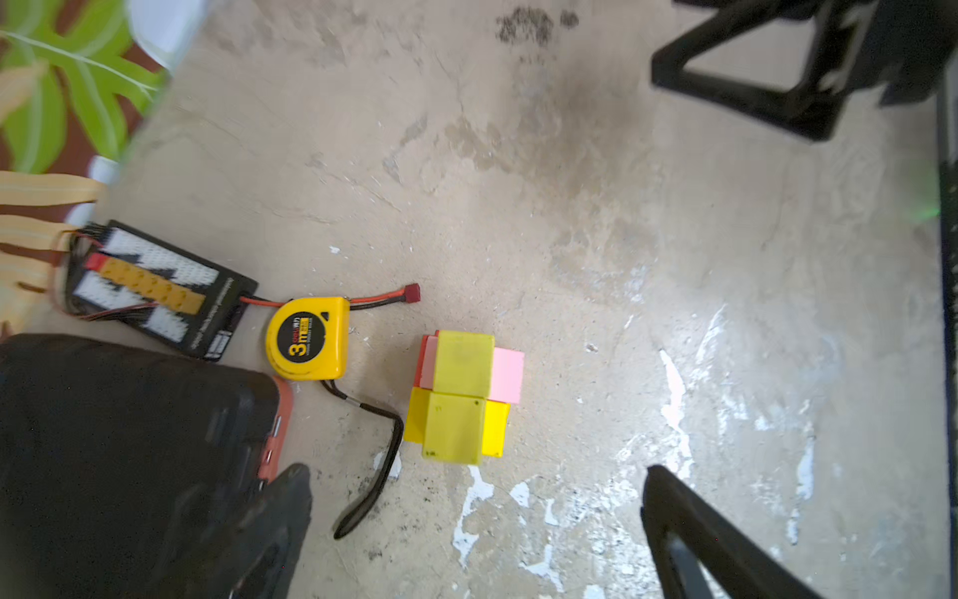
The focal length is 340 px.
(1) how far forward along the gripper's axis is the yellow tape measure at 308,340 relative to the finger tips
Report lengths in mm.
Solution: ~144 millimeters.
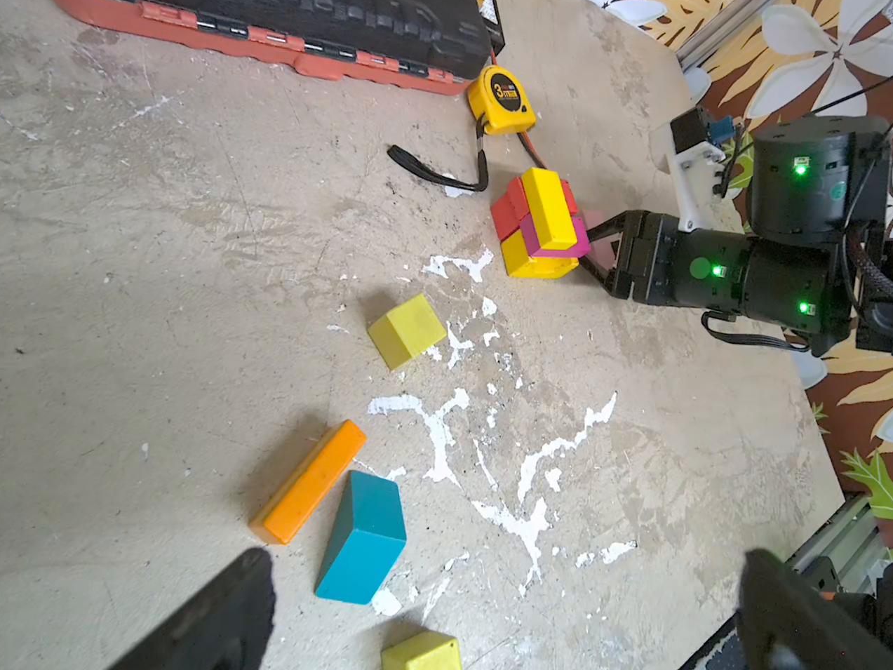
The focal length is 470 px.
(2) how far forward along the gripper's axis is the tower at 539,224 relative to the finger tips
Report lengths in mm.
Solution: ~280 millimeters.
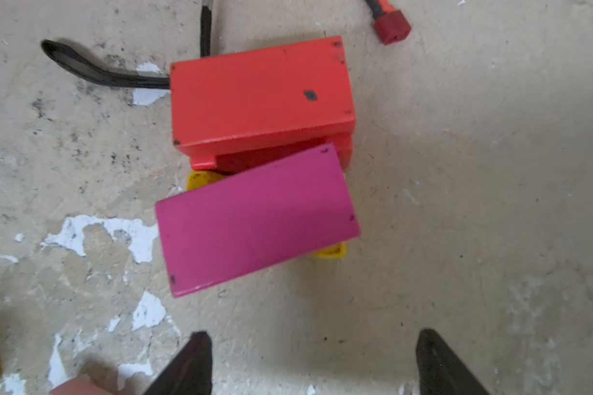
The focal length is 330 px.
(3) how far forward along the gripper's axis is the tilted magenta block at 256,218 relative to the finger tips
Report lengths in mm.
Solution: ~21 millimeters.
